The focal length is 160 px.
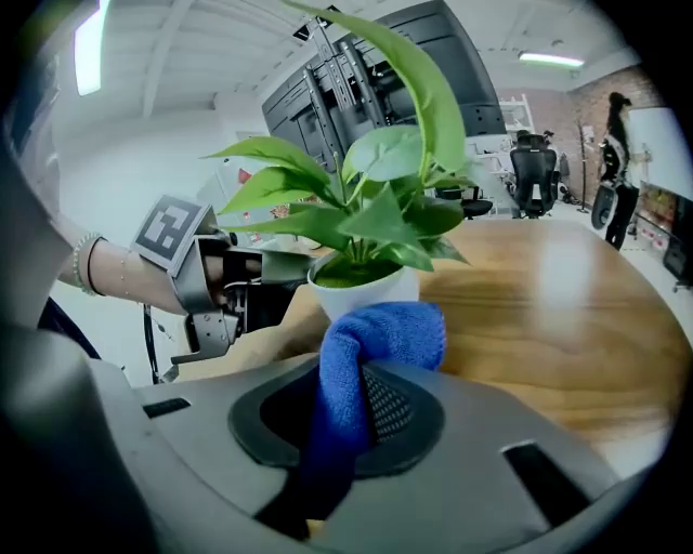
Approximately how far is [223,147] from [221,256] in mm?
2304

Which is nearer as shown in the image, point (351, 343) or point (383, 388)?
point (383, 388)

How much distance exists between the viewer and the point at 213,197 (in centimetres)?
117.5

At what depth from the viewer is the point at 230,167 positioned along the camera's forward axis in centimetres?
113.3

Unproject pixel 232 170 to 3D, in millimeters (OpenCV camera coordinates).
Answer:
(-1013, -952, 1153)

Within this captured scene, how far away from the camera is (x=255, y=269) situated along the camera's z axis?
0.454 feet

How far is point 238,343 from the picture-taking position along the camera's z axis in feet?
0.726

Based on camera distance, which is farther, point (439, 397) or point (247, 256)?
point (247, 256)

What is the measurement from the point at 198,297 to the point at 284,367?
0.287 ft

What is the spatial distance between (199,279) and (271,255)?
0.202 ft

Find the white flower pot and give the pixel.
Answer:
(363, 294)

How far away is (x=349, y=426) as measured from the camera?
69mm

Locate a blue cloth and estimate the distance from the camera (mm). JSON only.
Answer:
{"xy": [384, 338], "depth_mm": 101}

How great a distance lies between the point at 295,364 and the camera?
0.285 feet

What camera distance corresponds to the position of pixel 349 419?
2.81 inches

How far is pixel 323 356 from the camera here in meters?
0.093

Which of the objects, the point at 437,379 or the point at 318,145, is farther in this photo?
the point at 318,145

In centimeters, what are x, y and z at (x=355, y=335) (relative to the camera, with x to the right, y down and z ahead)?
(0.7, 3.8, 9.8)

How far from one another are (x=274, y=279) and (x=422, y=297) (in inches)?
6.81
